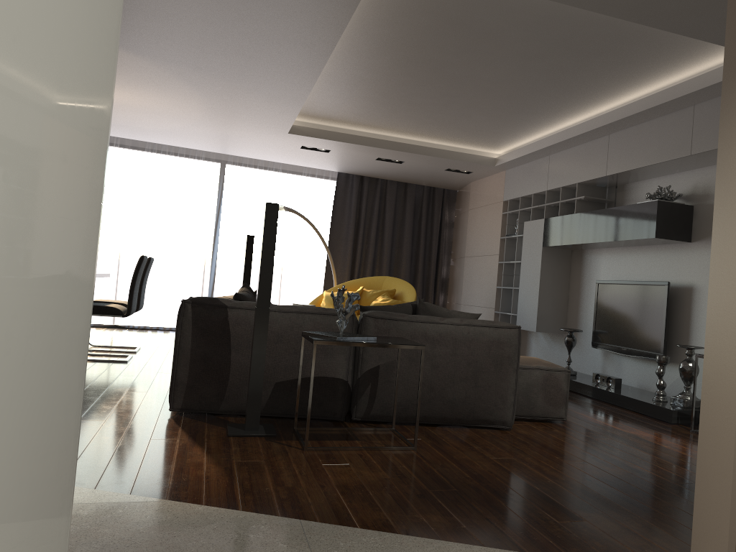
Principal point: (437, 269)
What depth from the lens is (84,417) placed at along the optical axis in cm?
349

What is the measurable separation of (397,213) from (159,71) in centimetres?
506

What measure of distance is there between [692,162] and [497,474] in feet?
11.2

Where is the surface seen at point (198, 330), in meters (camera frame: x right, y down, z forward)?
(-1.42, 0.36, 3.74)

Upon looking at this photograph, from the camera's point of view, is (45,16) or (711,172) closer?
(45,16)

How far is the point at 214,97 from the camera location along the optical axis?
5937 millimetres

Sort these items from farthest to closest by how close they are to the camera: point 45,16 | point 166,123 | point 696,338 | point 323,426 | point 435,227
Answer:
1. point 435,227
2. point 166,123
3. point 696,338
4. point 323,426
5. point 45,16

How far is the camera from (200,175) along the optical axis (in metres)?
9.03

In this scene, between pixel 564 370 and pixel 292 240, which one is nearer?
pixel 564 370

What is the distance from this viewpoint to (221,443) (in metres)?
3.21

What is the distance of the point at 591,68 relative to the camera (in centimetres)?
493

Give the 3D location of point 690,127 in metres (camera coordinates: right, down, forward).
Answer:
(2.01, -1.13, 5.03)

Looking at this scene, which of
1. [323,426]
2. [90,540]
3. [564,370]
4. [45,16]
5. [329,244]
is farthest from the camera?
[329,244]

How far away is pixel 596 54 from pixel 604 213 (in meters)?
1.78

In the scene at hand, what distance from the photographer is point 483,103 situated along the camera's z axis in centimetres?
607

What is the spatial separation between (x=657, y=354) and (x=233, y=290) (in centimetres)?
616

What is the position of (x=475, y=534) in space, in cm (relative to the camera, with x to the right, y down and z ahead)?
(13, 95, 227)

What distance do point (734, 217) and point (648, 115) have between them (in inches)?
145

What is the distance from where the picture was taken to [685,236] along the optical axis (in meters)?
5.42

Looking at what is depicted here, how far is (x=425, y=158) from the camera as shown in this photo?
25.9 feet

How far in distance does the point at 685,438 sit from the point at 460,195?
6293 millimetres

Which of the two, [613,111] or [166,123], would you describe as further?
[166,123]

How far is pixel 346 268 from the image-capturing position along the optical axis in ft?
31.2
